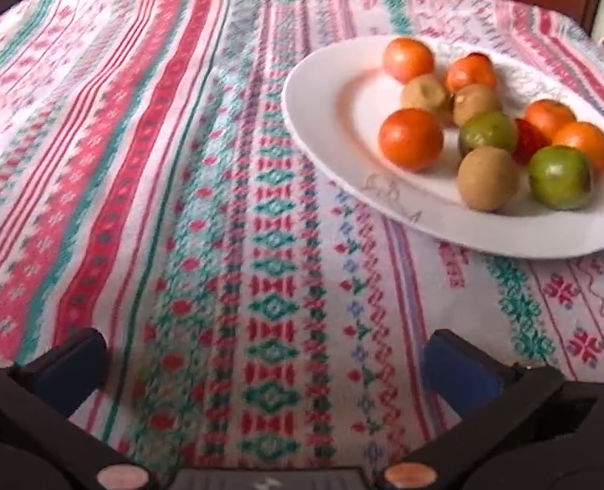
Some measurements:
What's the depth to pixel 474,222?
Maybe 19.3 centimetres.

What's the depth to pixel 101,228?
Maybe 19.1 centimetres.

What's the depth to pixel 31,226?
Maybe 19.0 centimetres.

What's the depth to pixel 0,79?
Maybe 28.3 centimetres.

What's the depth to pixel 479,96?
Maybe 23.4 centimetres.

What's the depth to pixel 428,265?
Maybe 18.5 centimetres.

